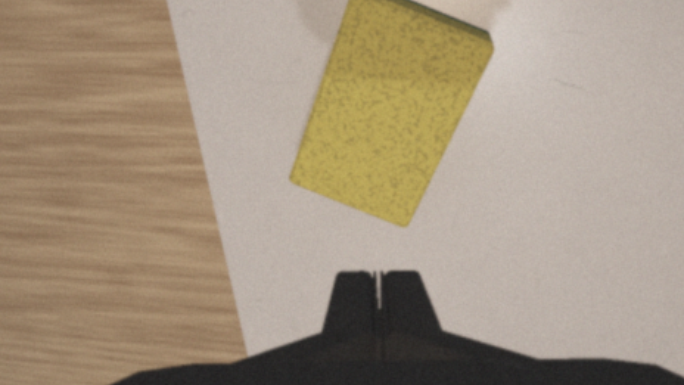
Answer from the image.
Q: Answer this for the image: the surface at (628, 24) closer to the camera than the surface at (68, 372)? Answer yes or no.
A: Yes
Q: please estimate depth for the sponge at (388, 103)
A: 21.0 cm
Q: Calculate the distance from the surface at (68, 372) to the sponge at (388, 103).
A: 31.4 cm
